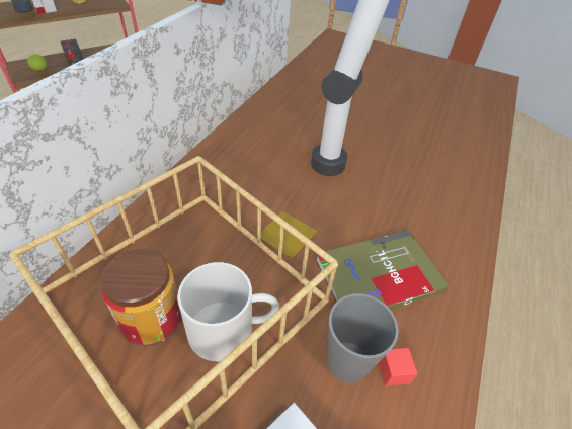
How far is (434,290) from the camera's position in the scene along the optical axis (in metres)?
0.606

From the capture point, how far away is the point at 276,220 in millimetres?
573

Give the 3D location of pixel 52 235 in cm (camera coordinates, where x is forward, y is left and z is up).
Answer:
(53.0, 31.4, -2.8)

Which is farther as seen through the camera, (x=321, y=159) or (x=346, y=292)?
(x=321, y=159)

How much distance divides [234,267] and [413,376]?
26.8 centimetres

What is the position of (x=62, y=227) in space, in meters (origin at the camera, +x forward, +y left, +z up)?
(0.538, 0.305, -0.017)

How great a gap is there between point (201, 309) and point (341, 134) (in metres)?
0.405

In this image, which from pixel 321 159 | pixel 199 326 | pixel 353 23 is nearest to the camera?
pixel 199 326

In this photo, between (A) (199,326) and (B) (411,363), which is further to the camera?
(B) (411,363)

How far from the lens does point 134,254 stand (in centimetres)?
49.9

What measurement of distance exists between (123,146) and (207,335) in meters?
0.547

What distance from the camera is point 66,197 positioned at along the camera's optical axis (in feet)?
2.514

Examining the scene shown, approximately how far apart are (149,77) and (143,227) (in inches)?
14.43

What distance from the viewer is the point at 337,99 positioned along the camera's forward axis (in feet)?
2.212

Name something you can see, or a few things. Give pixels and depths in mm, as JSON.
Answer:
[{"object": "book", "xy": [385, 270], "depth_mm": 625}, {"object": "jar", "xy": [142, 296], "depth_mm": 459}, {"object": "mug", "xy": [219, 304], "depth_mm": 583}]

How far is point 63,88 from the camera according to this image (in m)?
0.670

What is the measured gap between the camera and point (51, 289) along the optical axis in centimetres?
58.1

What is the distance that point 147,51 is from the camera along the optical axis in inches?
32.07
